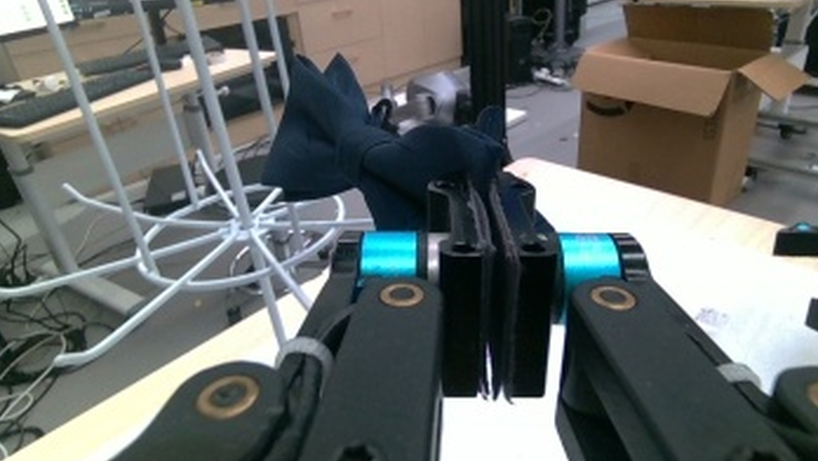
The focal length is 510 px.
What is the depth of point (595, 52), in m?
1.814
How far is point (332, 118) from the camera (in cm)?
16.1
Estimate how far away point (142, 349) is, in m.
1.408
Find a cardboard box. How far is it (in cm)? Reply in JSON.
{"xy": [671, 81], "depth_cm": 160.0}
